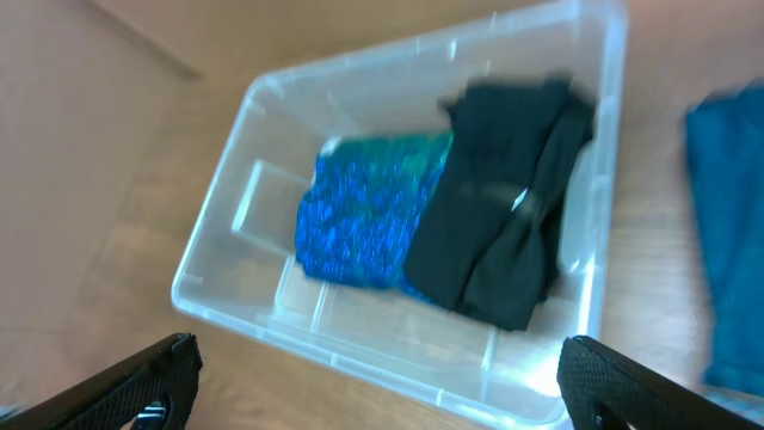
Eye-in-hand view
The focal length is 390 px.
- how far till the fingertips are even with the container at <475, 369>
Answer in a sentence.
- Counting only the direction the gripper points, the container at <475, 369> is ahead of the jaw tips by 181 millimetres.
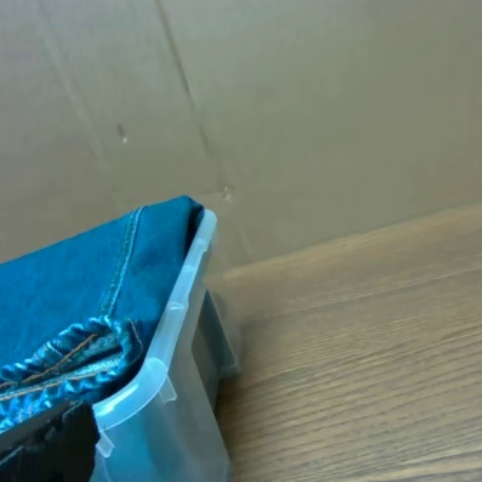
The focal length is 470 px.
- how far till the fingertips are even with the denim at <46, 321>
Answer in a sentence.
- Counting only the direction the gripper points, the denim at <46, 321> is ahead of the jaw tips by 204 millimetres.
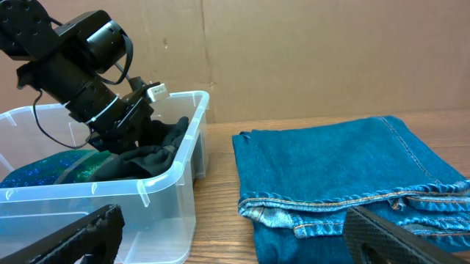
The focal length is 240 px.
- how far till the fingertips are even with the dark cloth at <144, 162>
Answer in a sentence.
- Counting only the direction the gripper points, the dark cloth at <144, 162> is ahead of the jaw tips by 196 millimetres.
